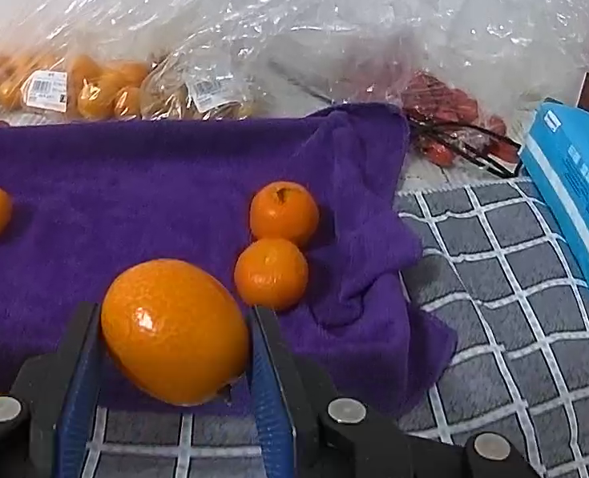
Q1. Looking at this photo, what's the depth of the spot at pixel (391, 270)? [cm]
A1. 26 centimeters.

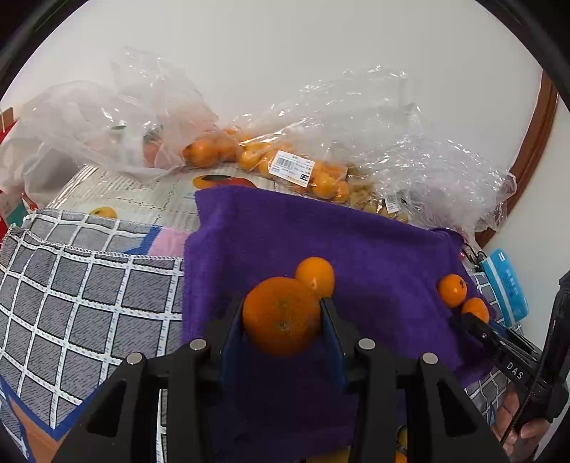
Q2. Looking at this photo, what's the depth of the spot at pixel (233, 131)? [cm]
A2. 29 centimeters.

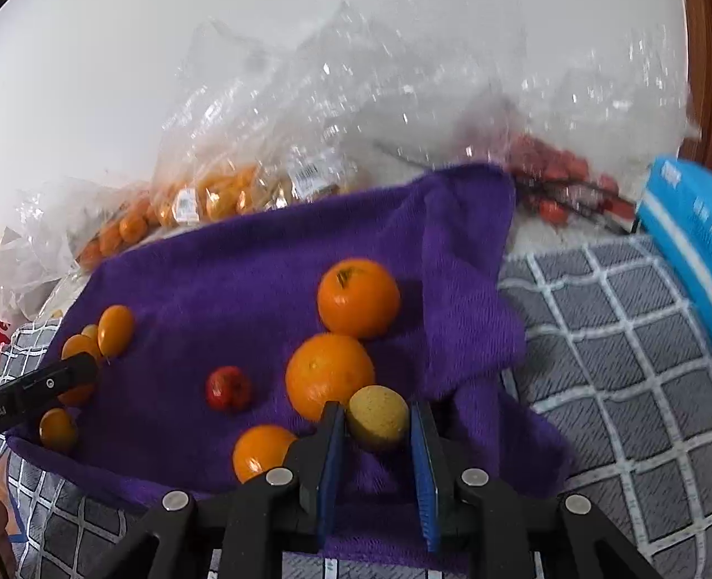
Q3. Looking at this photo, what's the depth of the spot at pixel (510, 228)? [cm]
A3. 23 centimeters.

